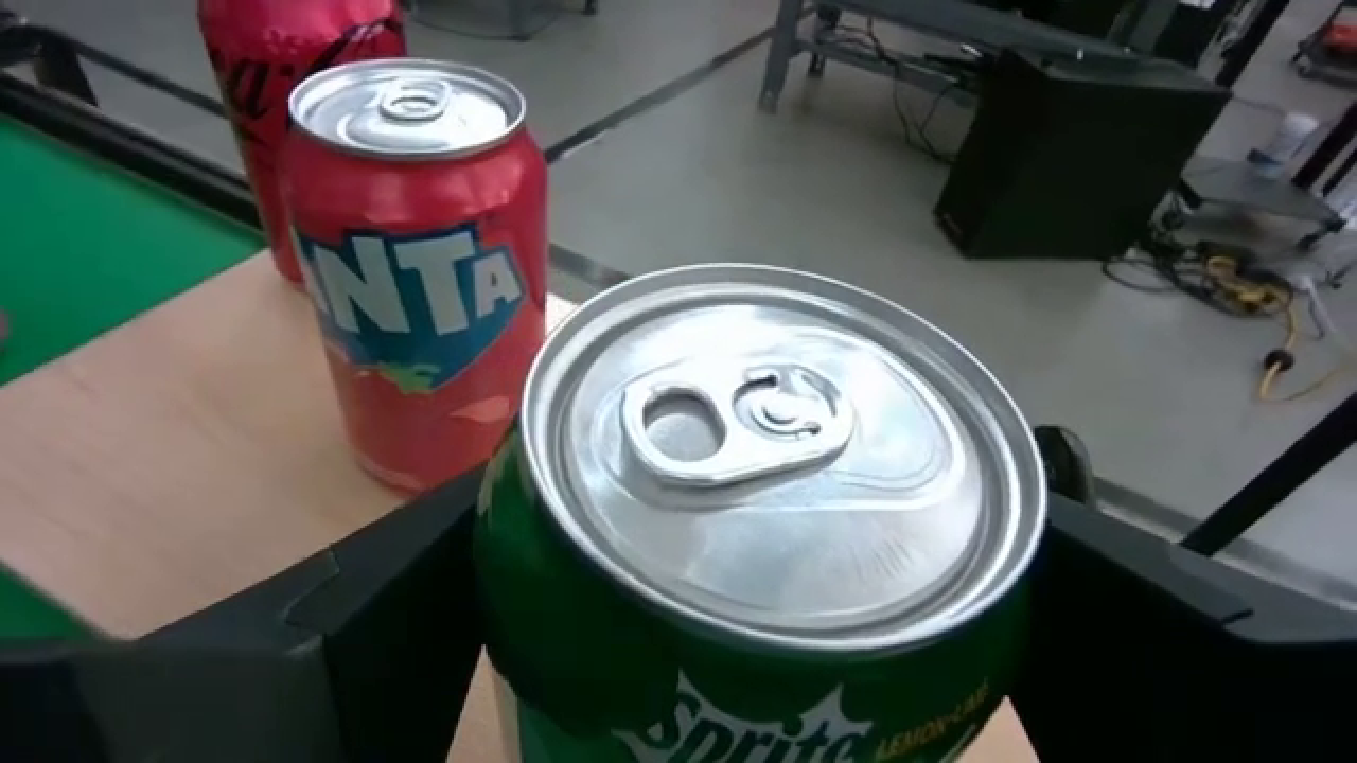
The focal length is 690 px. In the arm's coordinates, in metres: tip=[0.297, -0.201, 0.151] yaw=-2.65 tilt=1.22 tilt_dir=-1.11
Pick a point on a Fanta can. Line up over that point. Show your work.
Fanta can: pixel (414, 268)
Going straight down, the gripper lands at: (741, 494)
Gap right in the image ≈ -0.071 m
Gap up in the image ≈ 0.067 m
Image right, in the arm's axes = (cos(yaw), sin(yaw)) = (cos(-2.65), sin(-2.65)) = (-0.882, -0.472)
Image up, in the arm's axes = (-sin(yaw), cos(yaw)) = (0.472, -0.882)
Move = gap right × image right + gap up × image up = -0.071 × (-0.882, -0.472) + 0.067 × (0.472, -0.882) = (0.094, -0.026) m
New position = tip + move = (0.297, -0.201) + (0.094, -0.026) = (0.391, -0.227) m
Distance to move = √(0.094² + (-0.026)²) = 0.098 m
Lined up to begin with (within 0.02 m)? 0.098 ≥ 0.02, so no
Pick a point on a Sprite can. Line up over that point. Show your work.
Sprite can: pixel (766, 528)
Going straight down, the gripper lands at: (741, 494)
Gap right in the image ≈ -0.004 m
Gap up in the image ≈ -0.029 m
Image right, in the arm's axes = (cos(yaw), sin(yaw)) = (cos(-2.65), sin(-2.65)) = (-0.882, -0.472)
Image up, in the arm's axes = (-sin(yaw), cos(yaw)) = (0.472, -0.882)
Move = gap right × image right + gap up × image up = -0.004 × (-0.882, -0.472) + (-0.029) × (0.472, -0.882) = (-0.010, 0.027) m
New position = tip + move = (0.297, -0.201) + (-0.010, 0.027) = (0.287, -0.174) m
Distance to move = √((-0.010)² + 0.027²) = 0.029 m
Lined up to begin with (within 0.02 m)? 0.029 ≥ 0.02, so no
